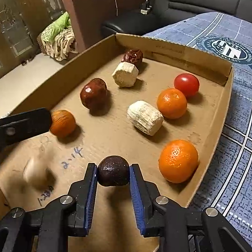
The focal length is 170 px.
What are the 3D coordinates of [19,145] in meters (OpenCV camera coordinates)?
(-0.136, 0.026, 0.182)

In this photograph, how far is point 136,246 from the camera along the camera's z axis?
104mm

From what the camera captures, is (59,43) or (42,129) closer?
(42,129)

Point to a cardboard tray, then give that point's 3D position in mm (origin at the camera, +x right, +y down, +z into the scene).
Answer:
[208, 66], at (118, -83, 203)

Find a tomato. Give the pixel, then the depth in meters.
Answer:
(187, 85), 0.180 meters

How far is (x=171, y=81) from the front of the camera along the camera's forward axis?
0.714 feet

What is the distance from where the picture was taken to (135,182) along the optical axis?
98 mm

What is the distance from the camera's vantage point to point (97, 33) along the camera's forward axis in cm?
131.0

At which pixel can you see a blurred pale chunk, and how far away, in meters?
(37, 168), 0.141 meters

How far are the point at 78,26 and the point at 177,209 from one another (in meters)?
1.467

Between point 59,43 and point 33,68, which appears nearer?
point 59,43

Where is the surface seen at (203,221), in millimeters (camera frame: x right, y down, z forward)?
(37, 44, 62)

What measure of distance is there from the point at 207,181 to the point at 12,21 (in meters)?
3.322

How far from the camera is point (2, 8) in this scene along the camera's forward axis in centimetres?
166.8

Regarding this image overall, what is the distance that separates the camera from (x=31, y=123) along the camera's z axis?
103 mm

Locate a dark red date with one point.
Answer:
[113, 170]

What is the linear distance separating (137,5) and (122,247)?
1724 millimetres

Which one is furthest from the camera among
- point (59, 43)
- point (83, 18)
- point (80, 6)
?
point (59, 43)

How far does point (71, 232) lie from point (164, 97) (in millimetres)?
145

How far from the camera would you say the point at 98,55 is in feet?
0.829

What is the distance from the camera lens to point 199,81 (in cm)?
21.6
